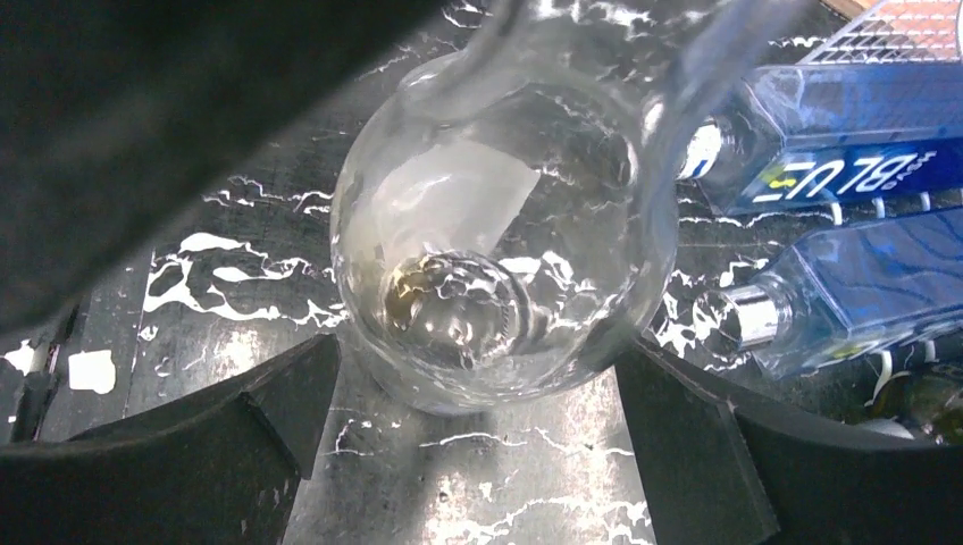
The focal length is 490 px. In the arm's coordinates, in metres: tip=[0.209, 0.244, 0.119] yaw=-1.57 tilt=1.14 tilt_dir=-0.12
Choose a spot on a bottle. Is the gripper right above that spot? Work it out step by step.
Bottle: pixel (857, 292)
Spot straight below the gripper: (423, 365)
Gap right in the picture ≈ 0.194 m
Gap up in the picture ≈ 0.031 m
Picture right, in the arm's axes = (cos(yaw), sin(yaw)) = (cos(-1.57), sin(-1.57)) = (0.001, -1.000)
Picture up, in the arm's axes = (-sin(yaw), cos(yaw)) = (1.000, 0.001)
Move = gap right * picture right + gap up * picture up = 0.194 * (0.001, -1.000) + 0.031 * (1.000, 0.001) = (0.031, -0.194) m
Target = tip + move = (0.209, 0.244) + (0.031, -0.194) = (0.240, 0.050) m
Length of the move = sqrt(0.031^2 + (-0.194)^2) = 0.196 m
Lined up (within 0.02 m)? 0.196 >= 0.02, so no
